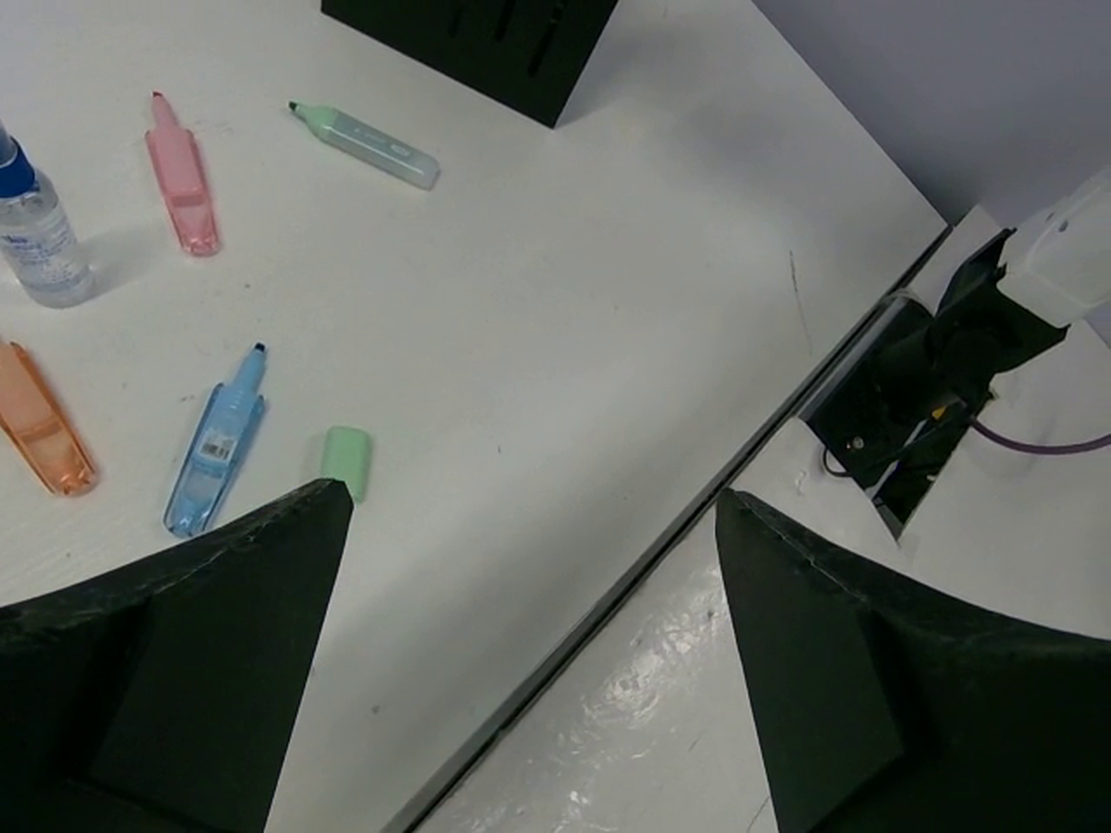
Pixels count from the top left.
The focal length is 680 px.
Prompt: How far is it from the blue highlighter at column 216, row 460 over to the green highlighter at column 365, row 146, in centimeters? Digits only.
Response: 23.4

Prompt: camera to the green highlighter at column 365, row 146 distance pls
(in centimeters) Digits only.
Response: 45.3

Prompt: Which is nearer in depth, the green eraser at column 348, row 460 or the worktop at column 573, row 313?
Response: green eraser

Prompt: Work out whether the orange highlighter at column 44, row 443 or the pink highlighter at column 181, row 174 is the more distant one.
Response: pink highlighter

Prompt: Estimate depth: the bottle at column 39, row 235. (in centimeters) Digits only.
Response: 30.6

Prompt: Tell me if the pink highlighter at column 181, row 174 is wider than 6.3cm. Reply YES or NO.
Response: NO

